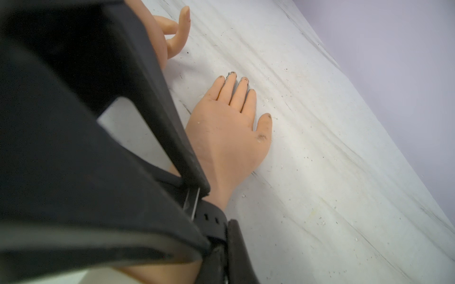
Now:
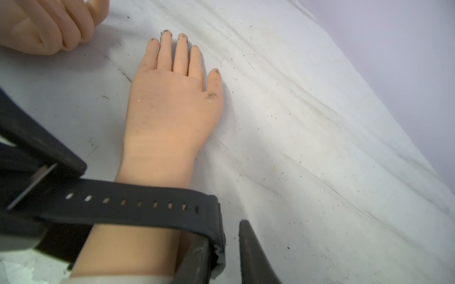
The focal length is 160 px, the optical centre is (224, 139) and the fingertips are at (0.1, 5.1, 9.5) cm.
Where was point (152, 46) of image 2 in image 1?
[219, 81]
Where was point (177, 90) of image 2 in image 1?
[231, 123]
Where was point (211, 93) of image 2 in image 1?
[261, 135]
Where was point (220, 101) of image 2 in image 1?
[269, 143]
